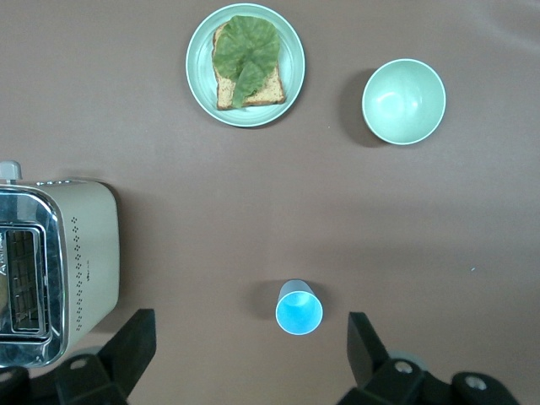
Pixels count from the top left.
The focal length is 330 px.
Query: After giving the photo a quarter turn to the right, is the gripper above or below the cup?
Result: above
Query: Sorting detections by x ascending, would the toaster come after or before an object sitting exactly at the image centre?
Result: before
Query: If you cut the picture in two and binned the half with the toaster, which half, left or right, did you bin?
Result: left
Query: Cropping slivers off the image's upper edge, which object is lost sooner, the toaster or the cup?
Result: the toaster
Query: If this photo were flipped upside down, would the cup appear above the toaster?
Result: yes
